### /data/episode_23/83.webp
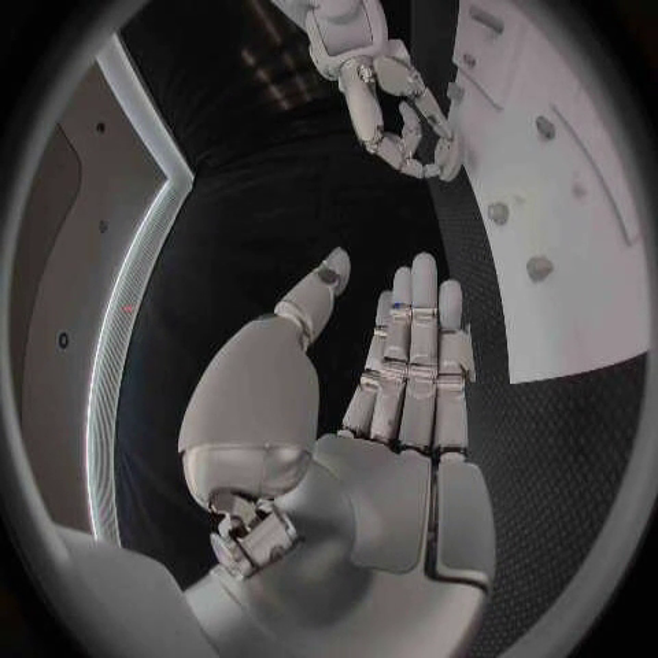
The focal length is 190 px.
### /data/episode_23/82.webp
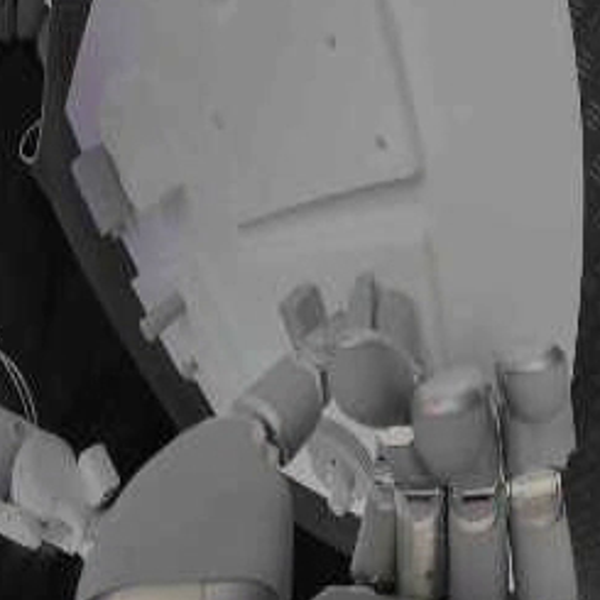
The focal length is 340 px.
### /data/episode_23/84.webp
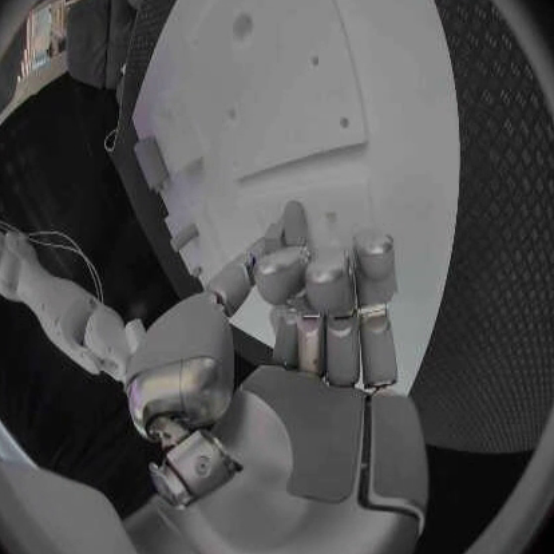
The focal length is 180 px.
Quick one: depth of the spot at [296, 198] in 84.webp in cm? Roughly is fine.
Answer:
12
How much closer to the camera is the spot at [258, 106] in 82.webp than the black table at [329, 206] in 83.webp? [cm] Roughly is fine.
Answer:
82
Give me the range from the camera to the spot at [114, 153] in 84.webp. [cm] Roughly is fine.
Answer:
35
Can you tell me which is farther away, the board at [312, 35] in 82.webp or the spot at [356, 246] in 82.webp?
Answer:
spot at [356, 246] in 82.webp
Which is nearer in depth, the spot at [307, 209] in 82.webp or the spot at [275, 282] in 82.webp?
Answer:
spot at [307, 209] in 82.webp
